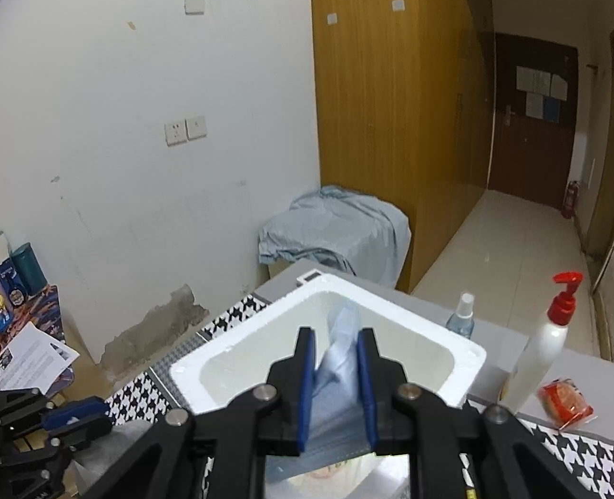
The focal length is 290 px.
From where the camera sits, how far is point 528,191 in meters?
2.762

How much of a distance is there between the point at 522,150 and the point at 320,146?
274.6cm

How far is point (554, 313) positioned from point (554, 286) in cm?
194.1

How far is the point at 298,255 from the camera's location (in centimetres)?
121.8

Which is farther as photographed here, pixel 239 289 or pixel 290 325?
pixel 239 289

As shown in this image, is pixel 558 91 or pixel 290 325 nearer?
pixel 290 325

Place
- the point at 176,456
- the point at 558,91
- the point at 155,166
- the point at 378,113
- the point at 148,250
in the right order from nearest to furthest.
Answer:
the point at 176,456
the point at 155,166
the point at 148,250
the point at 378,113
the point at 558,91

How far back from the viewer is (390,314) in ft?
0.752

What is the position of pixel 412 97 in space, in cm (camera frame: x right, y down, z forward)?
(44.1, -67.0, 109.2)

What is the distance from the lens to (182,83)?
2.917 feet

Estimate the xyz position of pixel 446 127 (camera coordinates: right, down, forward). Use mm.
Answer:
(778, -709, 1422)

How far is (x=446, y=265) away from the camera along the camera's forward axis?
6.087ft

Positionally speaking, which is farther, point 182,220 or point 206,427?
point 182,220

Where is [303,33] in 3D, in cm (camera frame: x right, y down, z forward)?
(-4.8, -110.0, 119.3)

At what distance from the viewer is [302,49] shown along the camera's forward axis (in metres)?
1.234

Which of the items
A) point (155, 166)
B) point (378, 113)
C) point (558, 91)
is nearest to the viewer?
point (155, 166)

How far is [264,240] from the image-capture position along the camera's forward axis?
4.409 feet

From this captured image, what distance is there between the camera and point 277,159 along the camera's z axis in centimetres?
136.3

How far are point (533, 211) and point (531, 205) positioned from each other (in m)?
0.215

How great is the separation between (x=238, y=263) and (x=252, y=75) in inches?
34.07

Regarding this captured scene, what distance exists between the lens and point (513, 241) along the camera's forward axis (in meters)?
2.042

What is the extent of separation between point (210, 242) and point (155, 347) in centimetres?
53.1

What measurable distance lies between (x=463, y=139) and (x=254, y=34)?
1.561 m
